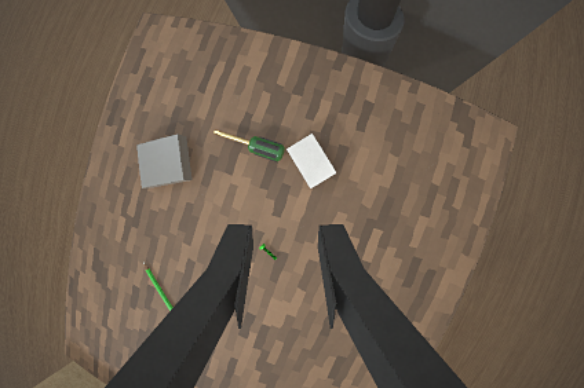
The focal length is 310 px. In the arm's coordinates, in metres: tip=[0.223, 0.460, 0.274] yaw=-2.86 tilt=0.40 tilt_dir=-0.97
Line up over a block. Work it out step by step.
Block: pixel (311, 161)
Spot straight below the gripper: (315, 195)
Error right in the picture ≈ -0.002 m
Error up in the picture ≈ 0.045 m
Picture right, in the arm's axes = (cos(yaw), sin(yaw)) = (cos(-2.86), sin(-2.86)) = (-0.961, -0.278)
Picture up, in the arm's axes = (-sin(yaw), cos(yaw)) = (0.278, -0.961)
Move = error right · picture right + error up · picture up = -0.002 · (-0.961, -0.278) + 0.045 · (0.278, -0.961) = (0.014, -0.043) m
New position = tip + move = (0.223, 0.460) + (0.014, -0.043) = (0.237, 0.417) m
Distance to move = √(0.014² + (-0.043)²) = 0.045 m
Already lined up (within 0.02 m)? 0.045 ≥ 0.02, so no
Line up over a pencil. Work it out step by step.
Pencil: pixel (157, 286)
Spot straight below the gripper: (315, 195)
Error right in the picture ≈ -0.252 m
Error up in the picture ≈ -0.153 m
Picture right, in the arm's axes = (cos(yaw), sin(yaw)) = (cos(-2.86), sin(-2.86)) = (-0.961, -0.278)
Picture up, in the arm's axes = (-sin(yaw), cos(yaw)) = (0.278, -0.961)
Move = error right · picture right + error up · picture up = -0.252 · (-0.961, -0.278) + (-0.153) · (0.278, -0.961) = (0.200, 0.217) m
New position = tip + move = (0.223, 0.460) + (0.200, 0.217) = (0.423, 0.677) m
Distance to move = √(0.200² + 0.217²) = 0.295 m
Already lined up (within 0.02 m)? 0.295 ≥ 0.02, so no
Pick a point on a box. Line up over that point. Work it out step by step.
Box: pixel (164, 161)
Spot straight below the gripper: (315, 195)
Error right in the picture ≈ -0.216 m
Error up in the picture ≈ 0.049 m
Picture right, in the arm's axes = (cos(yaw), sin(yaw)) = (cos(-2.86), sin(-2.86)) = (-0.961, -0.278)
Picture up, in the arm's axes = (-sin(yaw), cos(yaw)) = (0.278, -0.961)
Move = error right · picture right + error up · picture up = -0.216 · (-0.961, -0.278) + 0.049 · (0.278, -0.961) = (0.221, 0.013) m
New position = tip + move = (0.223, 0.460) + (0.221, 0.013) = (0.444, 0.473) m
Distance to move = √(0.221² + 0.013²) = 0.221 m
Already lined up (within 0.02 m)? 0.221 ≥ 0.02, so no
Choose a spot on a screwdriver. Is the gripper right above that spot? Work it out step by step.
Screwdriver: pixel (259, 146)
Spot straight below the gripper: (315, 195)
Error right in the picture ≈ -0.074 m
Error up in the picture ≈ 0.067 m
Picture right, in the arm's axes = (cos(yaw), sin(yaw)) = (cos(-2.86), sin(-2.86)) = (-0.961, -0.278)
Picture up, in the arm's axes = (-sin(yaw), cos(yaw)) = (0.278, -0.961)
Move = error right · picture right + error up · picture up = -0.074 · (-0.961, -0.278) + 0.067 · (0.278, -0.961) = (0.090, -0.044) m
New position = tip + move = (0.223, 0.460) + (0.090, -0.044) = (0.313, 0.416) m
Distance to move = √(0.090² + (-0.044)²) = 0.100 m
Lined up (within 0.02 m)? 0.100 ≥ 0.02, so no
